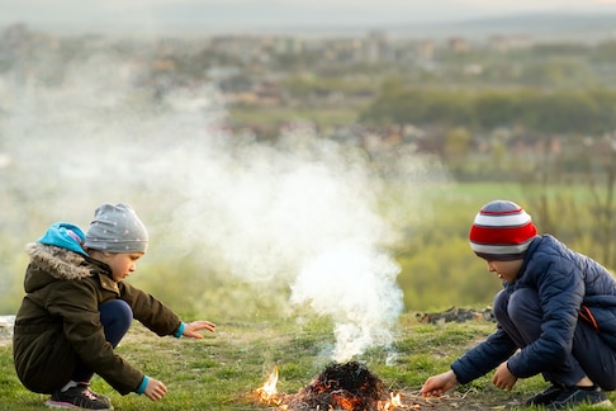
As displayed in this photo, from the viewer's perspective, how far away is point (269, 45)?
79.3m

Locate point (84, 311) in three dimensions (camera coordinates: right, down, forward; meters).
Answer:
(-1.50, 0.71, 7.91)

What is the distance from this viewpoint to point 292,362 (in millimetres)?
10345

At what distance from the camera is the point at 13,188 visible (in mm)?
50109

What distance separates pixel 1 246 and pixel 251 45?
33.2 metres

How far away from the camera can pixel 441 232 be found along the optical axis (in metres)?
66.0

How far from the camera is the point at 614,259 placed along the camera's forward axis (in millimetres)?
48008

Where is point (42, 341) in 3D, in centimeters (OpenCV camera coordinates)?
(-180, 93, 803)

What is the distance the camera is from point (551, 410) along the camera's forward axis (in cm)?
780

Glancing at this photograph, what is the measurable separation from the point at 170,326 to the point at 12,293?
35.6 metres

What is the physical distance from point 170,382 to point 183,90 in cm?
3570

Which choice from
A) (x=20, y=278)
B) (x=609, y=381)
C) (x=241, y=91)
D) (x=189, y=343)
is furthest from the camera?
(x=241, y=91)

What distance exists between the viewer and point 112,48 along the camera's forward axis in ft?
191

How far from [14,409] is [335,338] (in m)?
3.42

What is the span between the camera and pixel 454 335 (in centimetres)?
1110

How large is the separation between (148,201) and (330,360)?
615 inches

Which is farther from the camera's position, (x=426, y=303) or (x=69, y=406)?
(x=426, y=303)

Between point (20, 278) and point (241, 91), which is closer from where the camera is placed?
point (20, 278)

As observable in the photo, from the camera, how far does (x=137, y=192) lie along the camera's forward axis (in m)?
29.9

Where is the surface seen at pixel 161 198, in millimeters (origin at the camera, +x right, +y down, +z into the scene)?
(-2970, -141, 23957)

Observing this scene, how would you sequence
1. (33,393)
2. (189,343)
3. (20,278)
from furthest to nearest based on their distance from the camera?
(20,278) → (189,343) → (33,393)

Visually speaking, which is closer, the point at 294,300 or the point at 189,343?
the point at 294,300

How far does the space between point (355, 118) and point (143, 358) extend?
6576 cm
